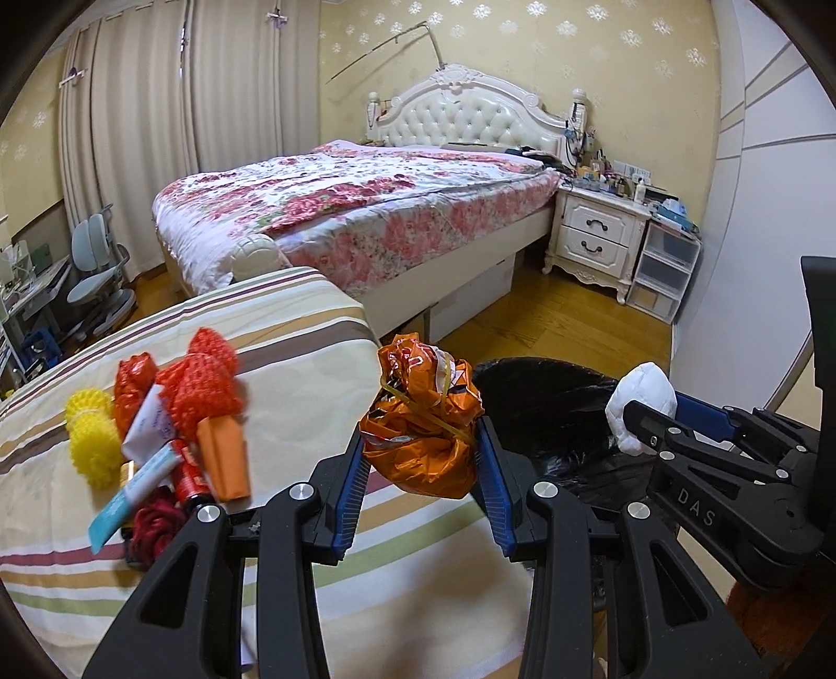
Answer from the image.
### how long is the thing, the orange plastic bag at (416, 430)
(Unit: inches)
2.0 in or so.

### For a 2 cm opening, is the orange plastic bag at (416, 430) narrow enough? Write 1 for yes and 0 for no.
0

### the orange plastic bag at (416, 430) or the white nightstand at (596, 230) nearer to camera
The orange plastic bag is closer to the camera.

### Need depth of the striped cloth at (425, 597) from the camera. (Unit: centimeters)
Depth: 11.7 cm.

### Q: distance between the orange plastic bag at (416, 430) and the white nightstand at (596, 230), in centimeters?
About 175.0 cm apart.

